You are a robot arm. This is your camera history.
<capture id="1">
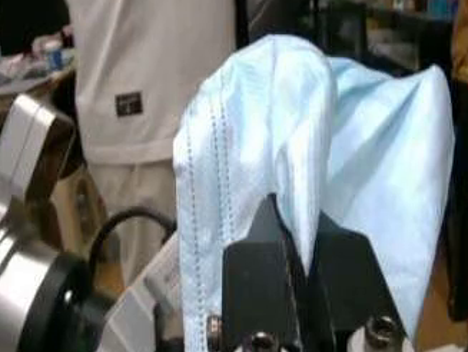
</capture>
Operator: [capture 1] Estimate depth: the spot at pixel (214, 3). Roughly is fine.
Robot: Roughly 79 cm.
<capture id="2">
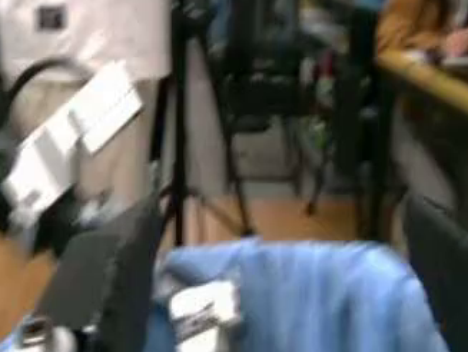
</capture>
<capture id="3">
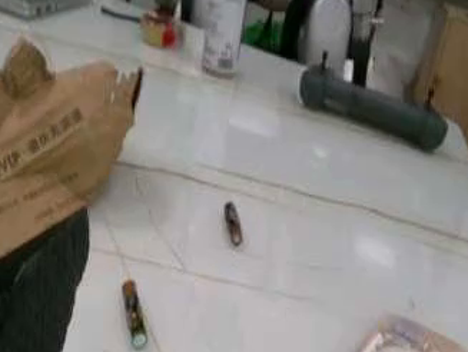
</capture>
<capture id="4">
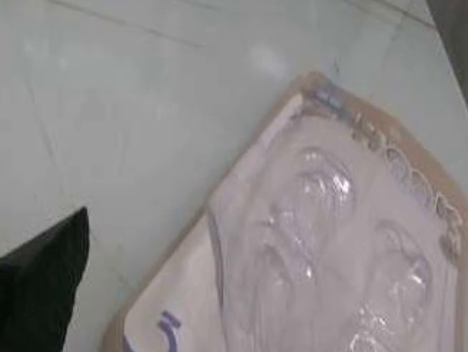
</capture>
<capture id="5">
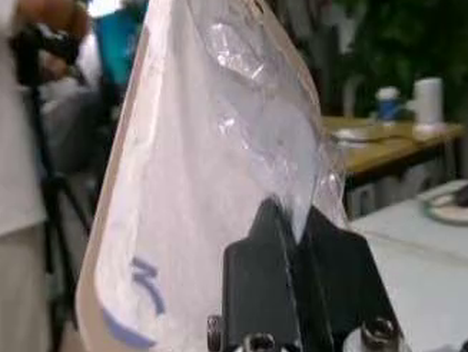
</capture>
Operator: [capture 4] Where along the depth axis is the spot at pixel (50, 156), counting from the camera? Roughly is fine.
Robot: Roughly 16 cm.
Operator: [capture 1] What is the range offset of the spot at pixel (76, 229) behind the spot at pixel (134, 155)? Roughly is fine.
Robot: Roughly 123 cm.
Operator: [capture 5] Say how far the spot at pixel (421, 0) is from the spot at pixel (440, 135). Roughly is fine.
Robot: Roughly 95 cm.
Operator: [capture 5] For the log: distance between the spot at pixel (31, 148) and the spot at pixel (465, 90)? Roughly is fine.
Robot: Roughly 253 cm.
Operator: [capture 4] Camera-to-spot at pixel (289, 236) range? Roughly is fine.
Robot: Roughly 17 cm.
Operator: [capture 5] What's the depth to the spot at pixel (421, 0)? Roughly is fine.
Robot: Roughly 253 cm.
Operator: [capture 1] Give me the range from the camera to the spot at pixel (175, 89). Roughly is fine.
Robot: Roughly 79 cm.
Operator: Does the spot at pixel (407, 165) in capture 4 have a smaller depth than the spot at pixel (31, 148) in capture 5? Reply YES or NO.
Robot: YES.
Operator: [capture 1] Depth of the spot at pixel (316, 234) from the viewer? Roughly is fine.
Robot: Roughly 12 cm.
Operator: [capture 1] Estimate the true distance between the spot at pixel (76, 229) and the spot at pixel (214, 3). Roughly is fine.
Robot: Roughly 146 cm.
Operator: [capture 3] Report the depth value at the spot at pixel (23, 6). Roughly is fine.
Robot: Roughly 68 cm.
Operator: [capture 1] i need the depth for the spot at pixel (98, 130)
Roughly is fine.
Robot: Roughly 82 cm.
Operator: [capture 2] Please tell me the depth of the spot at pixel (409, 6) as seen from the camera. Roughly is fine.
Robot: Roughly 170 cm.
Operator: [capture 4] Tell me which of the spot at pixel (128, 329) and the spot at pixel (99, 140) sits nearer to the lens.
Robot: The spot at pixel (128, 329).
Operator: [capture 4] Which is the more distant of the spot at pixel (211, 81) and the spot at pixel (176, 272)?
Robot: The spot at pixel (211, 81).
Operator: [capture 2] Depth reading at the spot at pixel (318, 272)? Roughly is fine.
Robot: Roughly 28 cm.
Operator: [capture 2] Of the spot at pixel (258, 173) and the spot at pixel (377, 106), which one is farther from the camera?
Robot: The spot at pixel (258, 173).
